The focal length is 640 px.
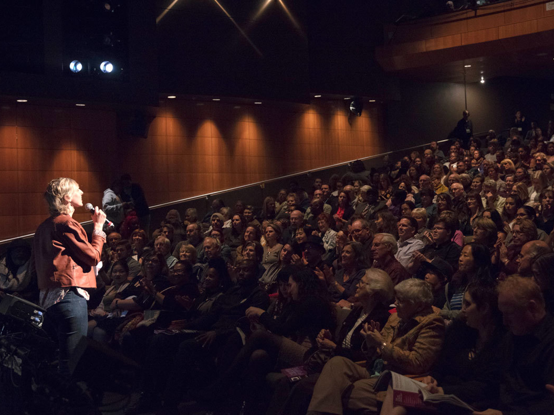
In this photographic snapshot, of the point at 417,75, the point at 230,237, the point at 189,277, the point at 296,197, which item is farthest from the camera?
the point at 417,75

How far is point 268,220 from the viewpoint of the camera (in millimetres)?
7620

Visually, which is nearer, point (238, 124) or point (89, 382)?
point (89, 382)

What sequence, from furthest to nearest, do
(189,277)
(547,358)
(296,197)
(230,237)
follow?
(296,197), (230,237), (189,277), (547,358)

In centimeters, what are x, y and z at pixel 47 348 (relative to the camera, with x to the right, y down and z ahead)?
(-117, 72, 330)

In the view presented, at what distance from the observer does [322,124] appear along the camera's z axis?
39.8 ft

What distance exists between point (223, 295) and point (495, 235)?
1919 mm

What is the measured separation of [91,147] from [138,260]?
374cm

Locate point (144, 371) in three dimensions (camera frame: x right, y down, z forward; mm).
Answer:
(-861, 1065, 4190)

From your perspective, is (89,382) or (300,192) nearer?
(89,382)

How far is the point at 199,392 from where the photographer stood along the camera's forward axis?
3.92 metres

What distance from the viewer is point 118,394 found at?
422 centimetres

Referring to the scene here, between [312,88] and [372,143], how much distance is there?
6.70 ft

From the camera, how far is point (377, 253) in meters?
4.36

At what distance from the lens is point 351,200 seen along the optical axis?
7.97m

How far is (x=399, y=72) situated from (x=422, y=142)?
1719 millimetres

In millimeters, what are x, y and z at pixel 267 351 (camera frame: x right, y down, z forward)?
(-53, 818, 3650)

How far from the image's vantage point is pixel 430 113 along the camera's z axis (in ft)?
44.1

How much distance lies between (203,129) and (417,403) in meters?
8.59

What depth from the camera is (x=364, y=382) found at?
3085mm

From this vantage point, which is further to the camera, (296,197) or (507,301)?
(296,197)

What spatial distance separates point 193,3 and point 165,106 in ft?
5.43

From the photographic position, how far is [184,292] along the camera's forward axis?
4675mm
